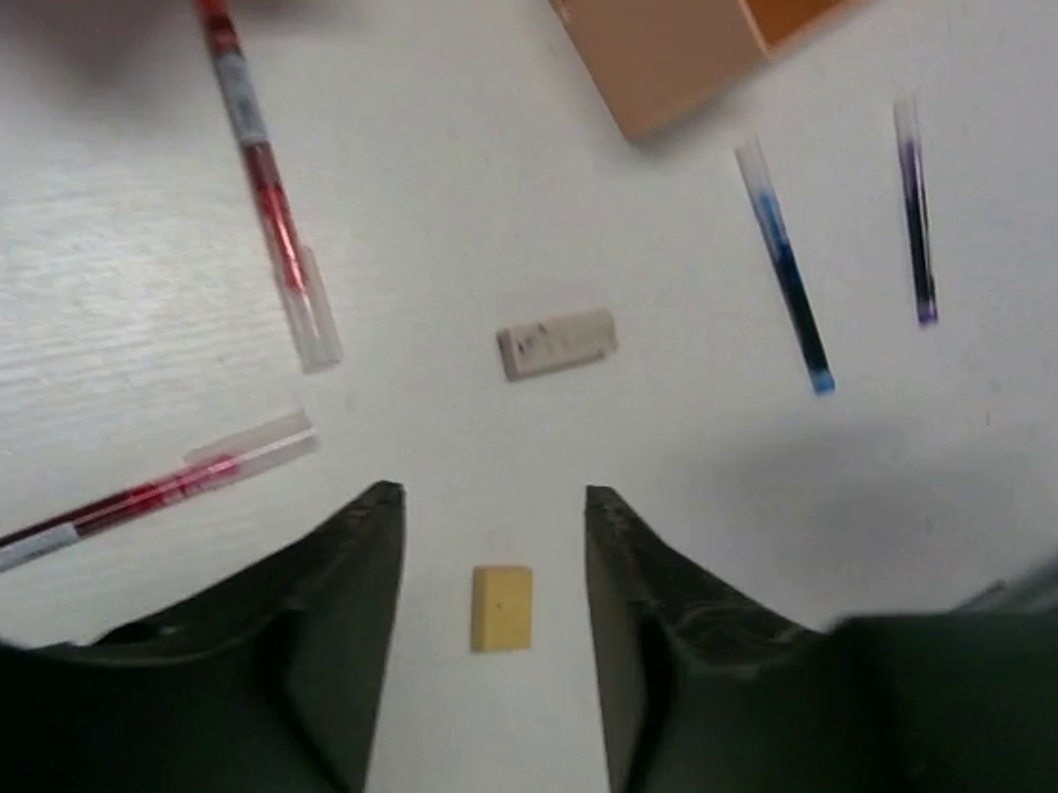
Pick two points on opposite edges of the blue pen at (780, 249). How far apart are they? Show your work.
True span ~ 14.2 cm
Opposite edges: (746, 145), (828, 393)
Span in pixels = sqrt((828 - 746)**2 + (393 - 145)**2) = 261 px
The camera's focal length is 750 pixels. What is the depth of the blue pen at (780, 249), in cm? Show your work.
Distance = focal length * true span / span in pixels = 750 * 14.2 / 261 = 40.8 cm
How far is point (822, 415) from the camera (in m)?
0.41
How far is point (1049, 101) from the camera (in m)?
0.55
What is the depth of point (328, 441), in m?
0.28
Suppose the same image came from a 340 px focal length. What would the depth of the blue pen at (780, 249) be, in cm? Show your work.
Distance = focal length * true span / span in pixels = 340 * 14.2 / 261 = 18.5 cm
